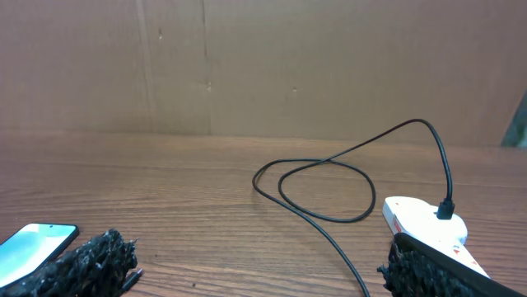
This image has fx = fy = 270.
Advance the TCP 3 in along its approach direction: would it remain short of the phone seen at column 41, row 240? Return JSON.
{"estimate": true}
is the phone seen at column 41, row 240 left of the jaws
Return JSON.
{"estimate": true}
